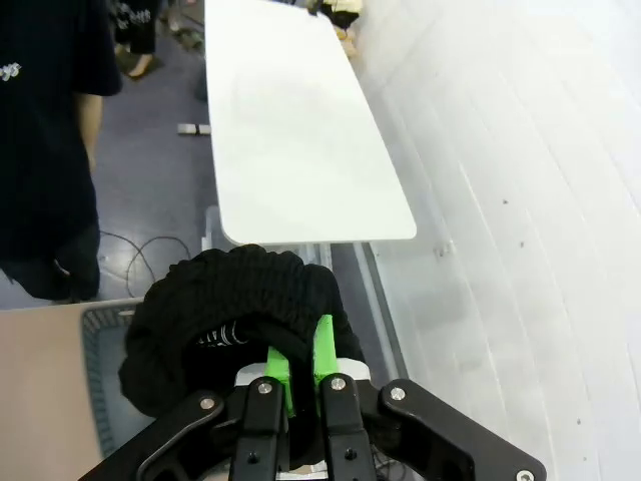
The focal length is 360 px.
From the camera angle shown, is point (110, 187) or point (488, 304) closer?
point (488, 304)

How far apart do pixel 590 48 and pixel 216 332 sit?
4.728 feet

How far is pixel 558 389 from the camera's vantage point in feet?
3.583

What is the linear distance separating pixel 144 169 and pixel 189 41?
3.874 ft

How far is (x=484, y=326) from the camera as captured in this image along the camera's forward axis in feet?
4.660

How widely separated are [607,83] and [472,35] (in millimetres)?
688

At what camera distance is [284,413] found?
3.85 inches

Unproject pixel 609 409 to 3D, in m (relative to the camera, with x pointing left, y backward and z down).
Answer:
(-1.006, -0.889, 0.551)

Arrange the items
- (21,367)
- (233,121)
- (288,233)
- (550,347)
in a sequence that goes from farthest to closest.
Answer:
(550,347)
(233,121)
(288,233)
(21,367)

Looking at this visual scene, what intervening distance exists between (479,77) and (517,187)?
20.26 inches

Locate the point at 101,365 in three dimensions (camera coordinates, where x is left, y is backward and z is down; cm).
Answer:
(41.0, -57.2, 21.3)

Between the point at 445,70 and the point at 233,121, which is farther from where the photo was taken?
the point at 445,70

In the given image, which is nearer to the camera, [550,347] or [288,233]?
[288,233]

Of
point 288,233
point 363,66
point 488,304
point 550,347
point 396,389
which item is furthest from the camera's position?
point 363,66

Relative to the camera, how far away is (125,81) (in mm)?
1863

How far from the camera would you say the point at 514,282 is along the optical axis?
1.288m

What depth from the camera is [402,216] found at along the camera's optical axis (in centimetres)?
109.4

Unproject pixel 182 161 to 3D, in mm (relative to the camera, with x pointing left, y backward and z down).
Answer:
(745, -1832, -482)

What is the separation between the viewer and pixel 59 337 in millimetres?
555

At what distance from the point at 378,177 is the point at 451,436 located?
3.545 ft

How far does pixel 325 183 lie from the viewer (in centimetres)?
100.4

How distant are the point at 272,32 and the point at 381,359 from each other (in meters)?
1.633

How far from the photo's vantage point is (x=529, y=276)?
1.229 metres
